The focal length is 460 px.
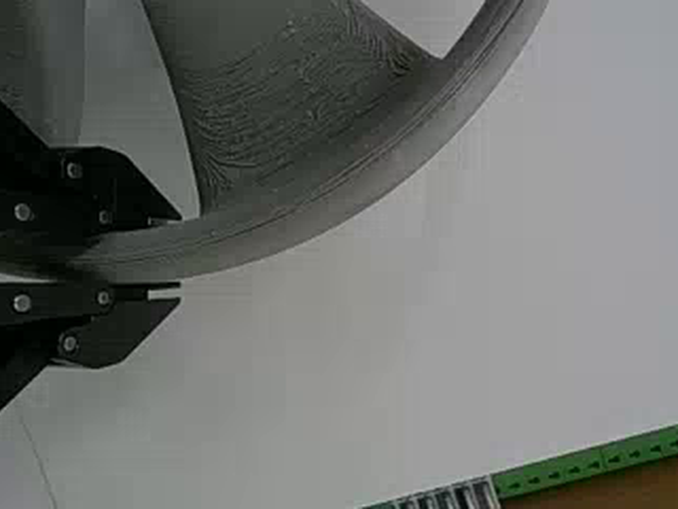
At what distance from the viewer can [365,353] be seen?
0.792 ft

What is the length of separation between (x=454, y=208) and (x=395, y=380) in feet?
0.312

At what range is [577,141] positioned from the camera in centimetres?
21.7

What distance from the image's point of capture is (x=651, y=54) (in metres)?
0.208

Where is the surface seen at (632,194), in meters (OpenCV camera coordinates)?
(0.144, -0.030, 0.215)

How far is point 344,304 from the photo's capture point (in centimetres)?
24.0

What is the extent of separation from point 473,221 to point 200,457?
19.9 centimetres

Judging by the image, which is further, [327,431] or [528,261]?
[327,431]

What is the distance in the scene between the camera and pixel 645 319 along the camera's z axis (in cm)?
22.0

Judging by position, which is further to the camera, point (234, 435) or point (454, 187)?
point (234, 435)

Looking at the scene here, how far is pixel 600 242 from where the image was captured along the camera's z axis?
22.0 cm

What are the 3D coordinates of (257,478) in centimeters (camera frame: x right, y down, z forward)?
(-4.5, 12.5, 25.7)

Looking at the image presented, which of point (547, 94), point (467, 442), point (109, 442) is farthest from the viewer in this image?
point (109, 442)

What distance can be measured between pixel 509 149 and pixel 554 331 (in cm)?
9.5

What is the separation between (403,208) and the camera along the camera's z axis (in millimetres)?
232

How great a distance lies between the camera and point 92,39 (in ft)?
0.798

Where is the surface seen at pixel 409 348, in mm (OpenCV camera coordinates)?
(37, 49, 238)

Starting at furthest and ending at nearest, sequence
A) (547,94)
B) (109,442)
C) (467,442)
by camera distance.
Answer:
(109,442), (467,442), (547,94)

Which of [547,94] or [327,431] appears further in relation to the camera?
[327,431]

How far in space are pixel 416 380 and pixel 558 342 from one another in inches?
2.97

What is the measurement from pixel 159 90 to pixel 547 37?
195mm

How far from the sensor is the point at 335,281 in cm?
24.0

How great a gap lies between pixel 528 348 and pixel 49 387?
26.7cm
